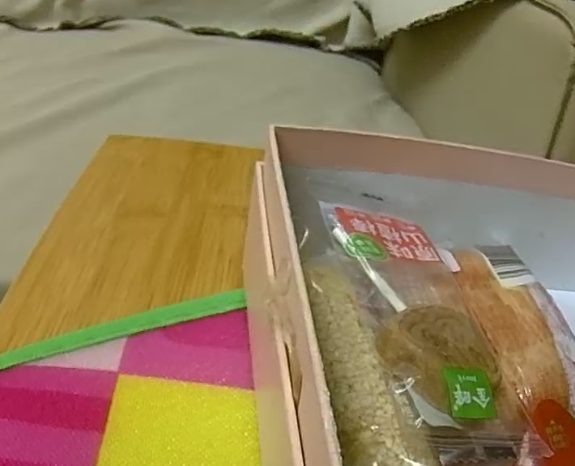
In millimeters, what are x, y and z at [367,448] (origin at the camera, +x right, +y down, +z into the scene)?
(18, 49, 132)

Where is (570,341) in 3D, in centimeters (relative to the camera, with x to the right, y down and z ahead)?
(9.7, 3.4, 19.0)

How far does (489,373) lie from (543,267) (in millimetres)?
104

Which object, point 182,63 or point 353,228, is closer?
point 353,228

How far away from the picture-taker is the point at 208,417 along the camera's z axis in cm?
17.9

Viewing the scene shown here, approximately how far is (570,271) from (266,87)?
464 mm

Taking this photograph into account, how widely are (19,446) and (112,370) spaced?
1.70 inches

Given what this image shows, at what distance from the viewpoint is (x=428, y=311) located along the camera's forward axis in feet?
0.58

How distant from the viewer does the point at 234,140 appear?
0.53 meters

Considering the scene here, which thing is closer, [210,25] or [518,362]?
[518,362]

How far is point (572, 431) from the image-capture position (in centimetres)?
15.3

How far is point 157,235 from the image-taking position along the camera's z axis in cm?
27.8

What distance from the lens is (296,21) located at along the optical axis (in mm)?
861

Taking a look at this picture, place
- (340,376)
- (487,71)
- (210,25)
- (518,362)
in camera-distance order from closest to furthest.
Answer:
(340,376) → (518,362) → (487,71) → (210,25)

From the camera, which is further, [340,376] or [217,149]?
[217,149]

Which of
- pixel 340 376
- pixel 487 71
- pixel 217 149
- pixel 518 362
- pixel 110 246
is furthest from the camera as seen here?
pixel 487 71

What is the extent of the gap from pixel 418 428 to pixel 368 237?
7.5cm

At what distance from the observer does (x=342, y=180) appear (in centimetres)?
21.9

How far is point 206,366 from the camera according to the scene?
0.652 ft

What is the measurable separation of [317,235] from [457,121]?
1.209 feet

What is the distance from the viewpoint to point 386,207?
0.735 ft

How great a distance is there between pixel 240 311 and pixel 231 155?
0.15m

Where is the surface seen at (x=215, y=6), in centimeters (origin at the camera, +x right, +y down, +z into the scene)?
(-10.3, -33.8, 84.8)
